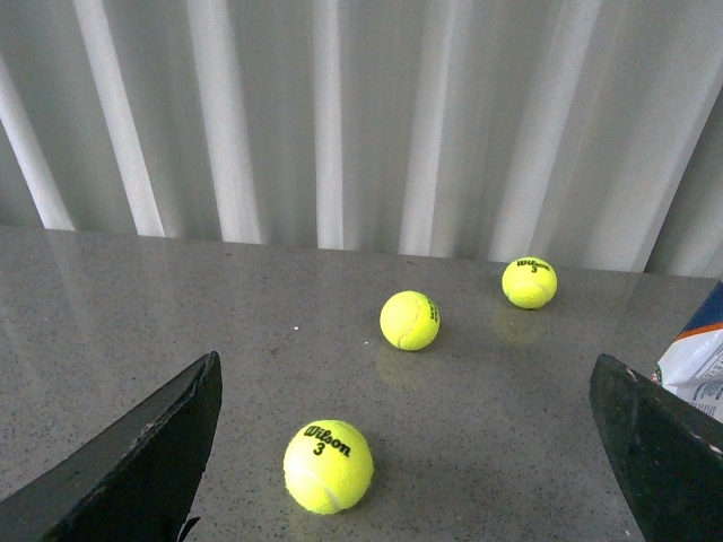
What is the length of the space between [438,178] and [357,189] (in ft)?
0.39

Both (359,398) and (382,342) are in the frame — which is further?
(382,342)

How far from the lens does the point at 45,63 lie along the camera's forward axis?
0.61 m

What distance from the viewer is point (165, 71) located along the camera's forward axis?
0.61m

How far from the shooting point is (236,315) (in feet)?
1.82

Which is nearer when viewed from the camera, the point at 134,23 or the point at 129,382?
the point at 129,382

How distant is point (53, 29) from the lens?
589 mm

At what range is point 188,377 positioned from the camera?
87 millimetres

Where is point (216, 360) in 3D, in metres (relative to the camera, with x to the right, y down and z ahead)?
(-0.031, 0.018, 0.097)

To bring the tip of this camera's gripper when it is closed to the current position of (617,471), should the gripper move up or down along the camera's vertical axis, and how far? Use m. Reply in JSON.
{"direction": "down", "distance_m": 0.018}

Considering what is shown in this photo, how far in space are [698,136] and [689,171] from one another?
0.208 ft

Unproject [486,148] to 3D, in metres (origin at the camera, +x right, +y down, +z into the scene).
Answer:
(0.178, -0.184, 0.639)

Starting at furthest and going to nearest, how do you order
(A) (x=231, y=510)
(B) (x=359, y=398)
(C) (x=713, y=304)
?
(B) (x=359, y=398)
(A) (x=231, y=510)
(C) (x=713, y=304)

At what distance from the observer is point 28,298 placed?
1.858 ft

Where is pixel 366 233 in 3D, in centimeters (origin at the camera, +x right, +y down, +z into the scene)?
(0.9, -7.1, 71.6)

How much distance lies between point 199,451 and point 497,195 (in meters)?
0.65

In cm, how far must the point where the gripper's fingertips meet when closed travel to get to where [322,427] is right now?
26.1

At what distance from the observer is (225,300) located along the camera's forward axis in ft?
1.91

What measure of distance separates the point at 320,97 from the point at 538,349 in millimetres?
425

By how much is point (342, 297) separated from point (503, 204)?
0.28 m

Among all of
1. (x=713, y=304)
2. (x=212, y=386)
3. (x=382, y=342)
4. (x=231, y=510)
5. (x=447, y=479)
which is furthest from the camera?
(x=382, y=342)

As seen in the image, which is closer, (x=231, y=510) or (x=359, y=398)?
(x=231, y=510)

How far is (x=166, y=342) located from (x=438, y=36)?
0.49m

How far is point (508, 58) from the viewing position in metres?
0.57

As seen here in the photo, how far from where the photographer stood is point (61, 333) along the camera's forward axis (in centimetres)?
51.2

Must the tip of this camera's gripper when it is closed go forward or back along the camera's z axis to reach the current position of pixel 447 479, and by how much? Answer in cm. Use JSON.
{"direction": "forward", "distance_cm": 27.9}

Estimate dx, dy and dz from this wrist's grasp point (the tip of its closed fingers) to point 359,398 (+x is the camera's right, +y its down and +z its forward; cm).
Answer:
(-1.0, 9.9, 35.1)
